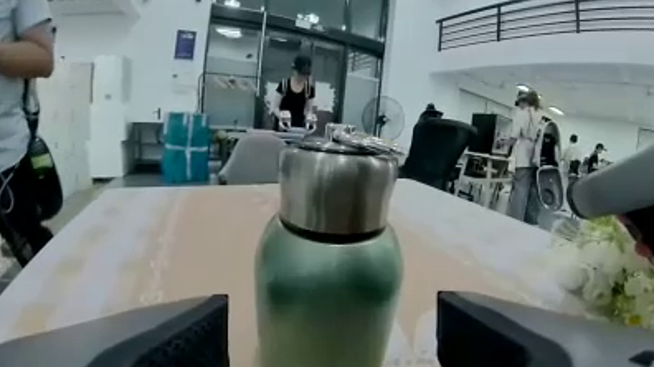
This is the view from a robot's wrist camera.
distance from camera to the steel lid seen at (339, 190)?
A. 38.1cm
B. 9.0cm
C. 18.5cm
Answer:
B
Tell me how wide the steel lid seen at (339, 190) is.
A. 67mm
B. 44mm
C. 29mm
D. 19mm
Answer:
B
